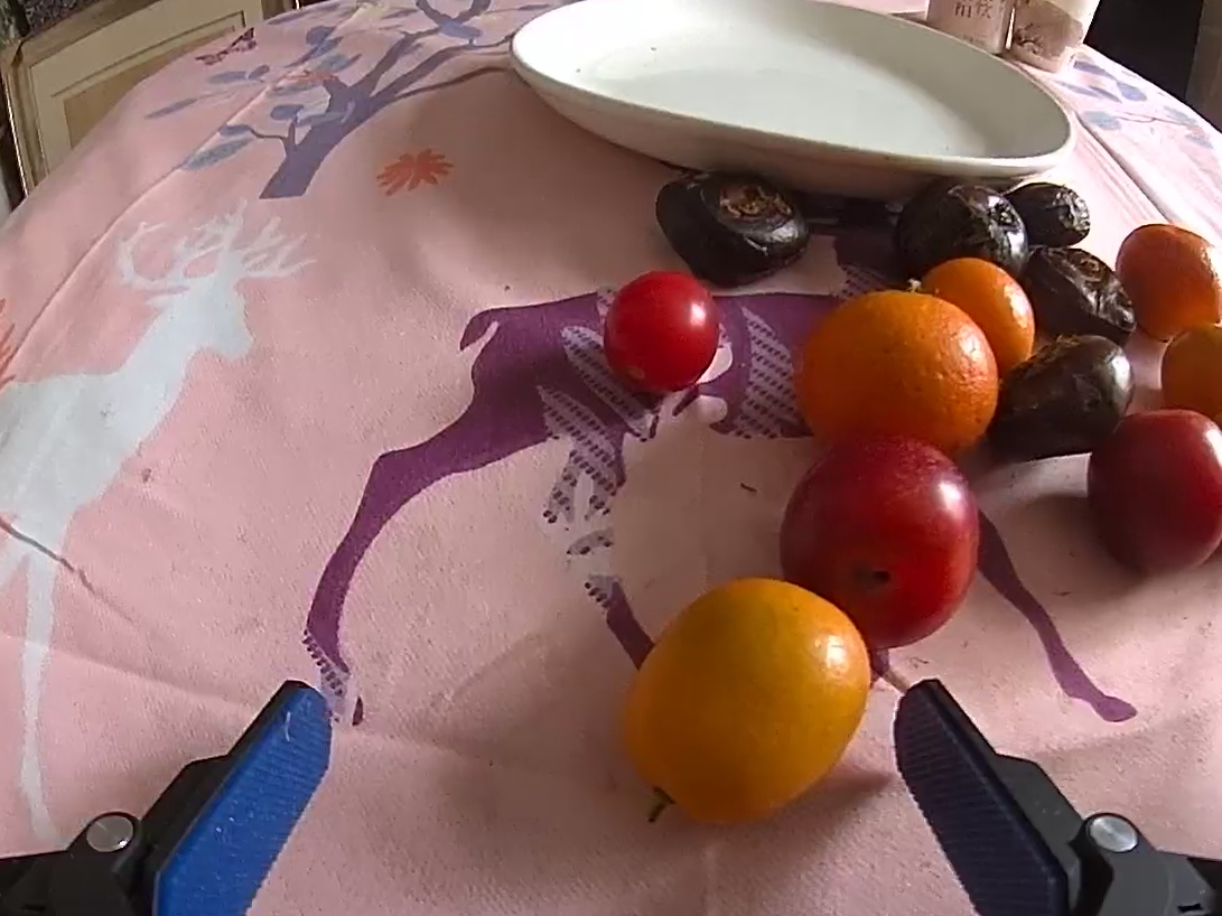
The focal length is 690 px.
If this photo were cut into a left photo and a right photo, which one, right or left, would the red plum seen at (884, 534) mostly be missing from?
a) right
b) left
b) left

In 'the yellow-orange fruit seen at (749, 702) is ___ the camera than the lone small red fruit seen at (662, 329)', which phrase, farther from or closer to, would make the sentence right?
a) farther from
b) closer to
b) closer to

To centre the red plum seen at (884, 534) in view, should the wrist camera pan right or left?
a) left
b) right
b) right

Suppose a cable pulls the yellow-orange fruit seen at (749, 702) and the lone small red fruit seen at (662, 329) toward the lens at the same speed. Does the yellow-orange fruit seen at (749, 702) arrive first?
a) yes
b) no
a) yes

